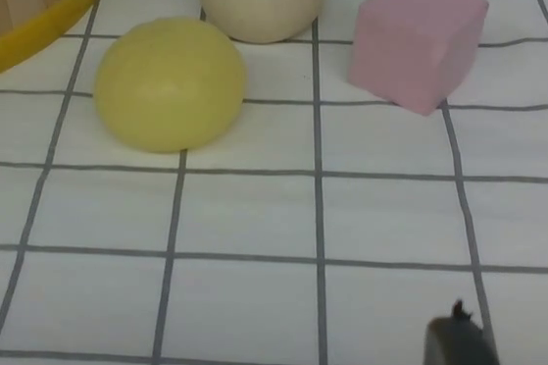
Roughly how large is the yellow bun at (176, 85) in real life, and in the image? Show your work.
Actual size ≈ 5.6 cm
Edge pixels: (95, 85), (245, 85)
Apparent size = 245 - 95 = 150 px
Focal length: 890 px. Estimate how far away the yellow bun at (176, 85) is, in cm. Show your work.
Distance from the camera = focal length × actual size / apparent size = 890 × 5.6 / 150 = 33.2 cm
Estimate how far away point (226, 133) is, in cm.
34.9
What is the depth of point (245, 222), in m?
0.32
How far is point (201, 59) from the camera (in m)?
0.32
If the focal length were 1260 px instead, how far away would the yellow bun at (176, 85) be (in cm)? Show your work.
Distance from the camera = focal length × actual size / apparent size = 1260 × 5.6 / 150 = 47.0 cm
